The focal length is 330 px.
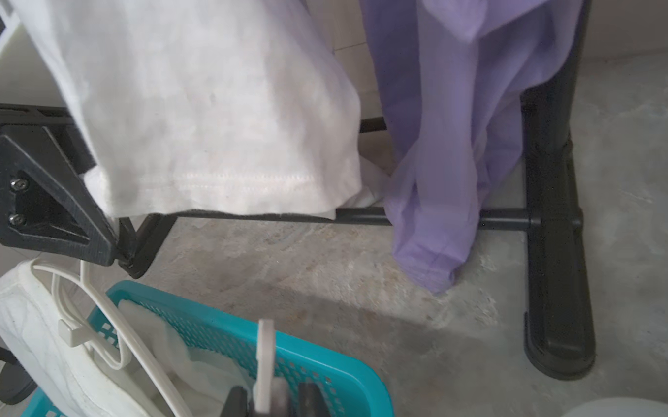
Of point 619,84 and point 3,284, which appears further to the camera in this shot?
point 619,84

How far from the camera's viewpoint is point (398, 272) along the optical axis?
377mm

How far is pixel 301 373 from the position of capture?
0.257 metres

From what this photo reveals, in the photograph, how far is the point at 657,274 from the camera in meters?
0.313

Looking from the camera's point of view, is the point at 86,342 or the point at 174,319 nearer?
the point at 86,342

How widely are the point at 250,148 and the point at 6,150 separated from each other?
14.4 centimetres

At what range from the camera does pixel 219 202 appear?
0.116 metres

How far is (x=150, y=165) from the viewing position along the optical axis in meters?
0.102

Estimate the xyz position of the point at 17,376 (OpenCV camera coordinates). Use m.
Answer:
(-0.523, 0.262, 0.458)

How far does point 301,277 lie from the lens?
41.4 cm

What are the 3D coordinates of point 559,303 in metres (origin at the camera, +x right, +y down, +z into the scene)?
(0.163, 0.066, 0.281)

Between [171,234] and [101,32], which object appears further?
[171,234]

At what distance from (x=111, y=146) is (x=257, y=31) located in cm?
5.3

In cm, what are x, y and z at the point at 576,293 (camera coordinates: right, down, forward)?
(17.5, 5.9, 28.3)

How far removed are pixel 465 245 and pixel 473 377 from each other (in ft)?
0.337

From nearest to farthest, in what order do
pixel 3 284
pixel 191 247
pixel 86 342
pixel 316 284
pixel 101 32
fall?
pixel 101 32
pixel 86 342
pixel 3 284
pixel 316 284
pixel 191 247

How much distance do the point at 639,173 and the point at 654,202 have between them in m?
0.033

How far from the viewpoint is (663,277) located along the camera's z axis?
31.0cm

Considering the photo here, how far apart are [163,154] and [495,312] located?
0.317 m

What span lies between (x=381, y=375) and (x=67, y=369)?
0.266 m

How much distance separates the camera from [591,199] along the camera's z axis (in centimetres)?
36.4

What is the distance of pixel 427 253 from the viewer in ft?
1.123

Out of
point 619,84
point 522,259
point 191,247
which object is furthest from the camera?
point 191,247
